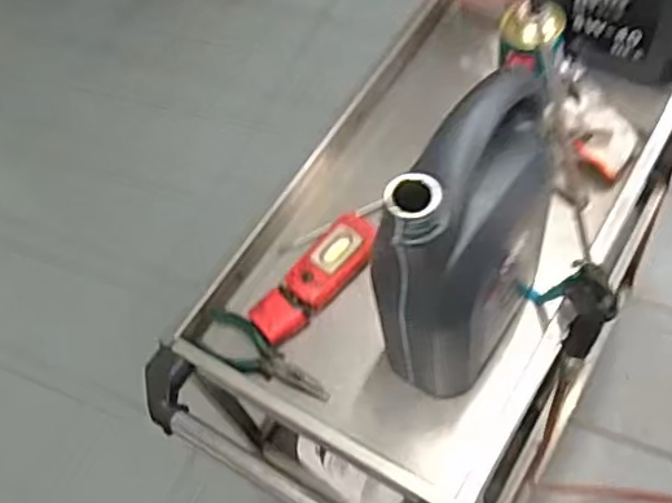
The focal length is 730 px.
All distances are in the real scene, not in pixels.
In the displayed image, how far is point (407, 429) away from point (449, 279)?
0.721ft

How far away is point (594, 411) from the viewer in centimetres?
142.8

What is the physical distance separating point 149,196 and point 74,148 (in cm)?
33.5

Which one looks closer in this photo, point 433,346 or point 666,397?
point 433,346

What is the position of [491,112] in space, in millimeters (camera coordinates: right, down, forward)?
(115, -103, 540)

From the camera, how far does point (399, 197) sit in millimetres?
491

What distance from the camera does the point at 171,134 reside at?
2.224m

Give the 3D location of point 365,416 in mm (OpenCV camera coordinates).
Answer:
(30, 164, 719)

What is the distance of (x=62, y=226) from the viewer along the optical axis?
2111mm

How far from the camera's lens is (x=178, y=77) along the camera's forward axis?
2343 mm

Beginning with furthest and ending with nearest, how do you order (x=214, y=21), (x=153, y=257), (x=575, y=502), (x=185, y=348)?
(x=214, y=21) → (x=153, y=257) → (x=575, y=502) → (x=185, y=348)

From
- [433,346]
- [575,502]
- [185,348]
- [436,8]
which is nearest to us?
[433,346]

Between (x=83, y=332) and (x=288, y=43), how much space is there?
102.1 cm

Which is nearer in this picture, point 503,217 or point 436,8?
point 503,217

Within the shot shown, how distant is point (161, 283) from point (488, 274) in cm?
153.4

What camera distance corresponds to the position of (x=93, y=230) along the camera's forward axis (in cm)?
209.8

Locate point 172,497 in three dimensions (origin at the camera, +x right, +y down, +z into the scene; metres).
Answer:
(-0.338, 0.509, 1.511)

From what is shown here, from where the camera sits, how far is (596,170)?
2.743 ft

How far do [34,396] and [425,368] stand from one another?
1552 millimetres

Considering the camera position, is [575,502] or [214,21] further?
[214,21]

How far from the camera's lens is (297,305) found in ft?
2.568

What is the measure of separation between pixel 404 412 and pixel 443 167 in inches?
11.48

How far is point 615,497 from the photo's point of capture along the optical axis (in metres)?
1.352
